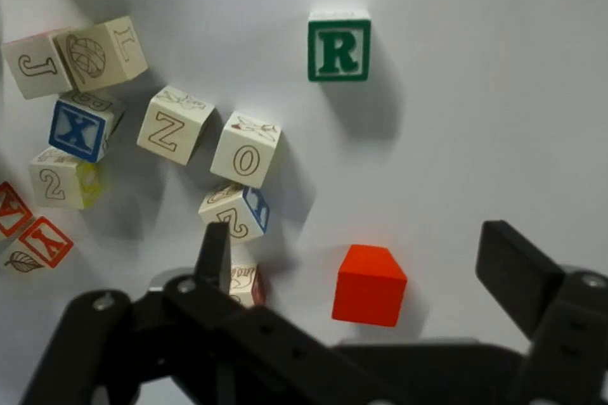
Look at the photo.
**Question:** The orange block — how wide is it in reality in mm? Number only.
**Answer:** 40

